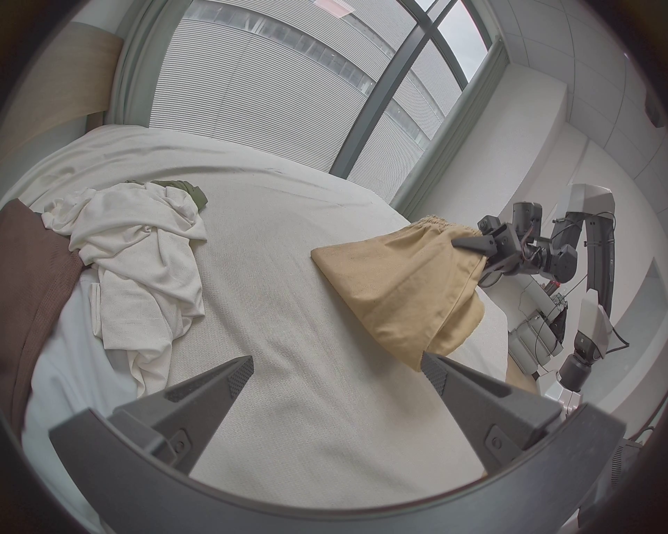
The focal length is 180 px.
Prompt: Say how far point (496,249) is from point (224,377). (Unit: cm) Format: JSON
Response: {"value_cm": 33.0}

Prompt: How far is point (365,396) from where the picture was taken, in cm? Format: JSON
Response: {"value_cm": 17.6}

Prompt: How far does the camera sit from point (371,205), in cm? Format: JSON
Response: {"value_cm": 95.0}

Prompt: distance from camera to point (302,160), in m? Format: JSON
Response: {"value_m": 1.190}

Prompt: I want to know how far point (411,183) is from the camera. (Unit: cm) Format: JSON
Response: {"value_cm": 158.6}

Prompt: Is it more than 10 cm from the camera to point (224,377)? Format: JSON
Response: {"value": false}

